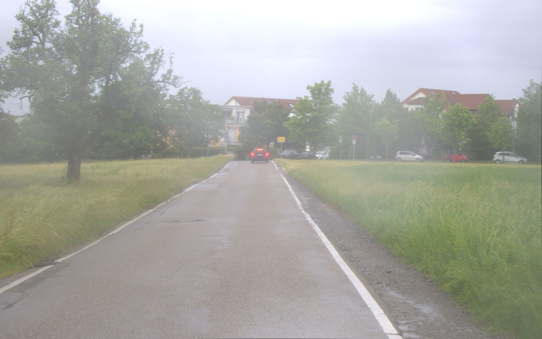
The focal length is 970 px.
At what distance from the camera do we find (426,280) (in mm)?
12257

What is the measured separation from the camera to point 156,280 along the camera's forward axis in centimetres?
1179

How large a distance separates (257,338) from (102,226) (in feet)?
44.7

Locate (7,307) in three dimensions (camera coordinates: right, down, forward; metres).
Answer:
(-2.63, 1.41, 9.72)

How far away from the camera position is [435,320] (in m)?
9.56

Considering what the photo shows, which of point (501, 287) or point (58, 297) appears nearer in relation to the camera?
point (501, 287)

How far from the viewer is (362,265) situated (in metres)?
13.9

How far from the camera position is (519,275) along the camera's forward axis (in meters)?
9.32

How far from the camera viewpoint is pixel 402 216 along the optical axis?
1771 cm

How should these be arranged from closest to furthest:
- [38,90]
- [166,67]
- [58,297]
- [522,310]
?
[522,310] → [58,297] → [166,67] → [38,90]

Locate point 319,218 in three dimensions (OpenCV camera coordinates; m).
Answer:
(1.22, 1.26, 23.55)

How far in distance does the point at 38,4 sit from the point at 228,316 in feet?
114

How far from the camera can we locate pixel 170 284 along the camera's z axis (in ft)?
37.3

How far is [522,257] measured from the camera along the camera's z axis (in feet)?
34.0

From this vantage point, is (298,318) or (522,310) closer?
(522,310)

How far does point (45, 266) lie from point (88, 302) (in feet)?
12.9

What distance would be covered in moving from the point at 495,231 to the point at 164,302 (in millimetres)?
5445

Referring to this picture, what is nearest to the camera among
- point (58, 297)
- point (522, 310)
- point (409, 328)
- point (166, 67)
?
point (522, 310)

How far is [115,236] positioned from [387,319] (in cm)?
1044

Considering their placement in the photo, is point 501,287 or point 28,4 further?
point 28,4

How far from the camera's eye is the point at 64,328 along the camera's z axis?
347 inches

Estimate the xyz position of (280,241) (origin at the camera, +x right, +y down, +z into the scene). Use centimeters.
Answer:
(19, 132, 1703)

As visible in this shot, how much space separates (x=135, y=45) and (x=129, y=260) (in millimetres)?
25222
